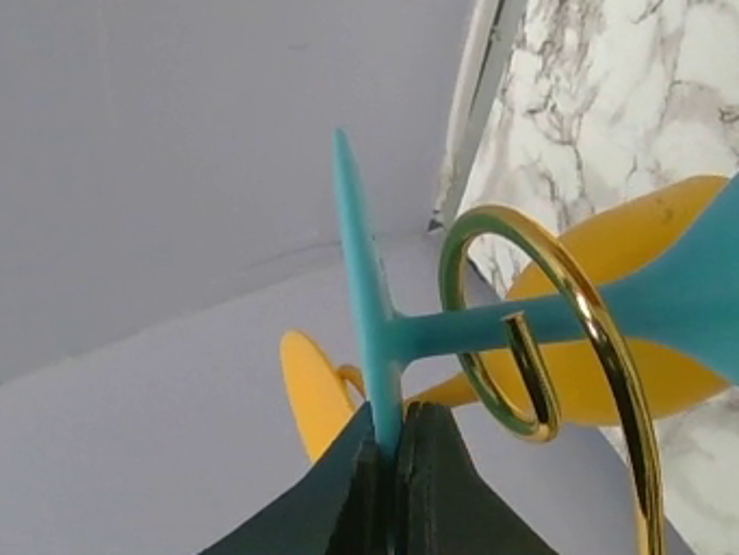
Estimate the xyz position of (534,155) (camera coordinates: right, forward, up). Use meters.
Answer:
(0.108, 0.550, 0.079)

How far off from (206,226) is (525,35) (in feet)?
0.810

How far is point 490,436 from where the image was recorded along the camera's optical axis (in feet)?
2.000

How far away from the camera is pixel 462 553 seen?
79 millimetres

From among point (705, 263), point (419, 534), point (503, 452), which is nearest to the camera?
point (419, 534)

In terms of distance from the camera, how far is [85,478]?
1.828ft

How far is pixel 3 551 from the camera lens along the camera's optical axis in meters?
0.521

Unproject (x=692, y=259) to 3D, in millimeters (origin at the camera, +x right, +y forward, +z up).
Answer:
(58, 148, 3)

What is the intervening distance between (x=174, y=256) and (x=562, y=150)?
0.893 ft

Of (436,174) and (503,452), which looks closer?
(503,452)

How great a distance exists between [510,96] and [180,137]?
0.687 feet

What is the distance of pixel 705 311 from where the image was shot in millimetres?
145

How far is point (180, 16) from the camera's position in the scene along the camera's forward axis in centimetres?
46.4

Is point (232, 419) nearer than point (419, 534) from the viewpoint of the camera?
No

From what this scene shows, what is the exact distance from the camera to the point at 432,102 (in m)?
0.617

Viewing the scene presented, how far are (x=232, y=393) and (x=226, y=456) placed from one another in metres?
0.050

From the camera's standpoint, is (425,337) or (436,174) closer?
(425,337)

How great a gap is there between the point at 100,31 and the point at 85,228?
138 millimetres

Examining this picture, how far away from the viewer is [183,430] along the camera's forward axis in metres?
0.587

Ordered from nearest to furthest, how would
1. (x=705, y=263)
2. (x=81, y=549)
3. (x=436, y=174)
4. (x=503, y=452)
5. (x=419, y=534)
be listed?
1. (x=419, y=534)
2. (x=705, y=263)
3. (x=81, y=549)
4. (x=503, y=452)
5. (x=436, y=174)

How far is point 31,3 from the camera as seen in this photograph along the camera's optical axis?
41.7 cm

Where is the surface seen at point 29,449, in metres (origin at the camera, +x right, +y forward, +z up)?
(-0.220, 0.565, -0.112)

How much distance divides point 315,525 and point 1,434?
1.775 feet
